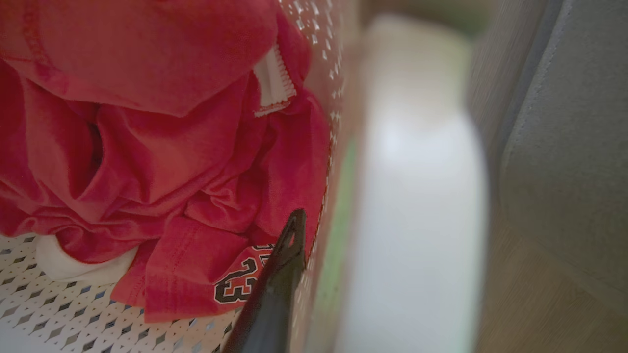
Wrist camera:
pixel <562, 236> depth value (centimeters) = 17.0
